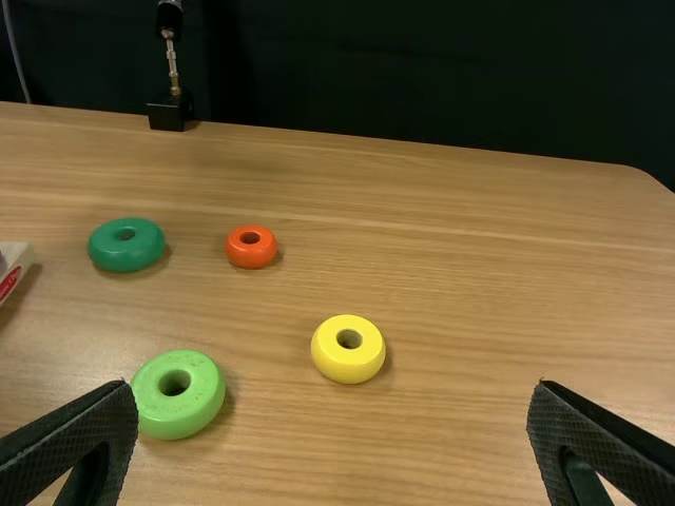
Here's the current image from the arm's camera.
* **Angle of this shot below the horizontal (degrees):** 37
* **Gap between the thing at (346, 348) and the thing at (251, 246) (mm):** 87
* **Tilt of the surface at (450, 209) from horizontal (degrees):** 0
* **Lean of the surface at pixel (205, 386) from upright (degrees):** 89
